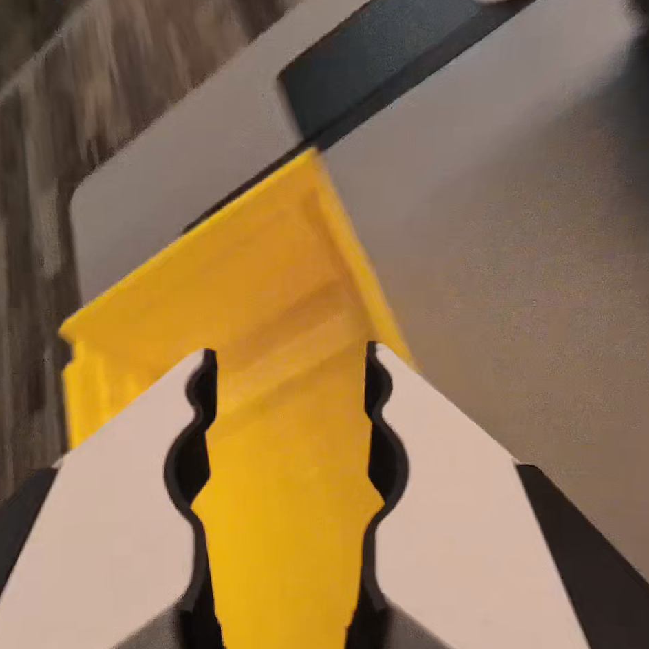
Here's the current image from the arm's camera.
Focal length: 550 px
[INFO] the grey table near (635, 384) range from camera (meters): 0.300
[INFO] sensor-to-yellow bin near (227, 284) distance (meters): 0.391
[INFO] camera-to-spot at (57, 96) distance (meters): 2.416
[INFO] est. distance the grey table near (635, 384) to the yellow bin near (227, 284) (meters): 0.256
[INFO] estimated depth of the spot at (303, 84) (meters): 0.523
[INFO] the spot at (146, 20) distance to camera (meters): 2.255
